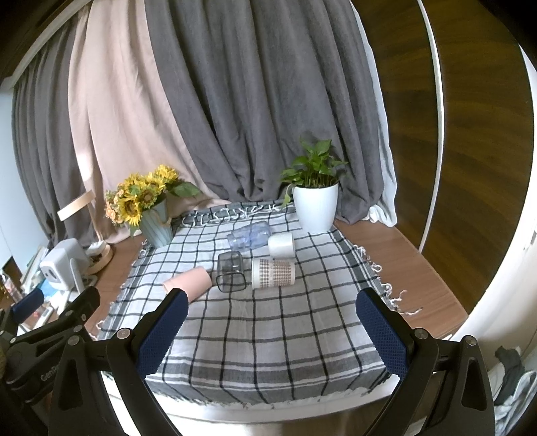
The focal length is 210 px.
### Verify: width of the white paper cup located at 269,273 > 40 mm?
Yes.

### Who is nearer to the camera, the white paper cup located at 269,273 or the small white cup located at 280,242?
The white paper cup.

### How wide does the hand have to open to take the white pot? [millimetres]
About 118 mm.

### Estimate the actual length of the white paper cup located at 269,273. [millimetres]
About 93 mm.

